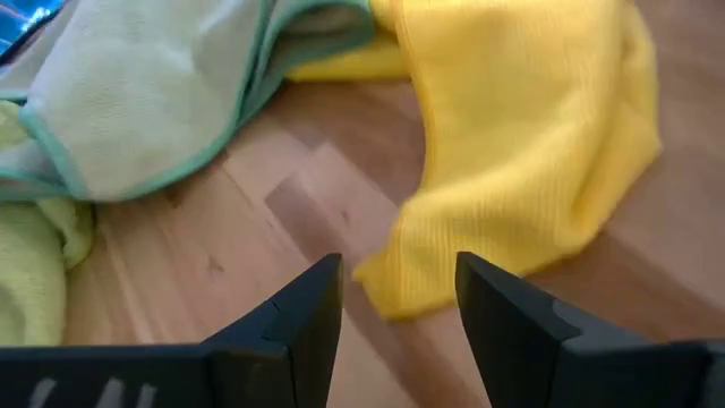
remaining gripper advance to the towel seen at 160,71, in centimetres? 11.4 centimetres
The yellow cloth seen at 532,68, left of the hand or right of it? right
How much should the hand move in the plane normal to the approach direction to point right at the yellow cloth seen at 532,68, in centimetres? right by 4.9 centimetres, up by 5.5 centimetres
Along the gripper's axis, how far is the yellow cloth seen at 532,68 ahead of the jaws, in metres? 0.046 metres
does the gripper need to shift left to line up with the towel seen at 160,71 yes
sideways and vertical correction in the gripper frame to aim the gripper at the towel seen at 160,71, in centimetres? left by 12.4 centimetres, up by 5.4 centimetres
